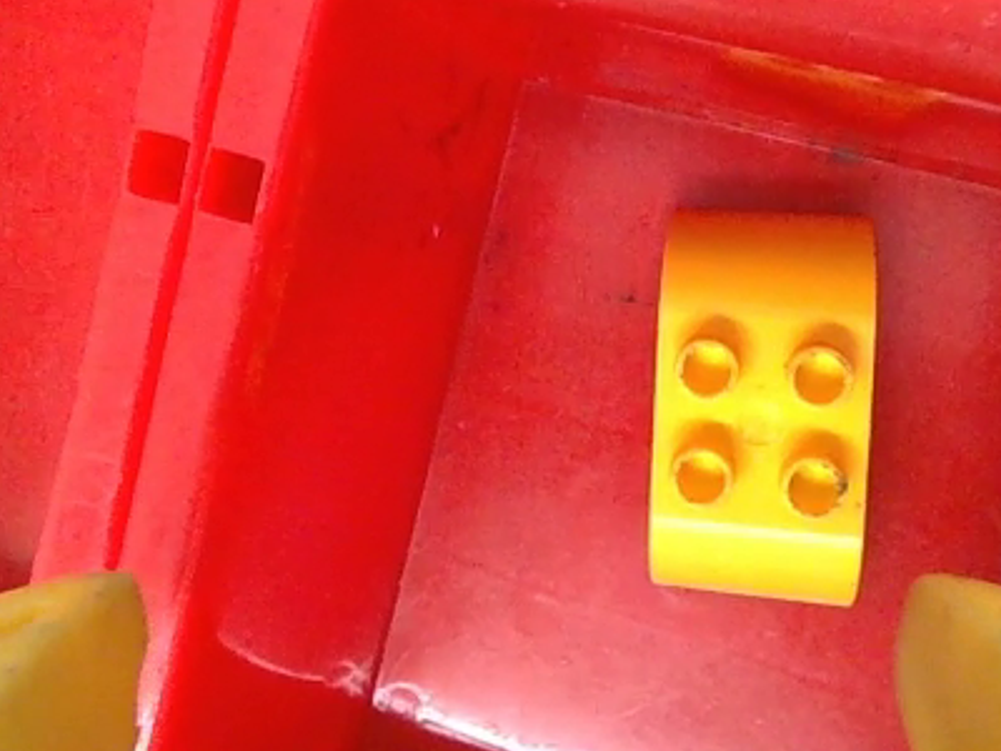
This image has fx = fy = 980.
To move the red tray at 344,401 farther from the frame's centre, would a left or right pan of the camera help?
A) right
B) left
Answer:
A) right
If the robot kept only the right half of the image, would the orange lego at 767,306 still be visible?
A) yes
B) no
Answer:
A) yes
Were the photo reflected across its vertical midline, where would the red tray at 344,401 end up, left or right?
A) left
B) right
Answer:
B) right
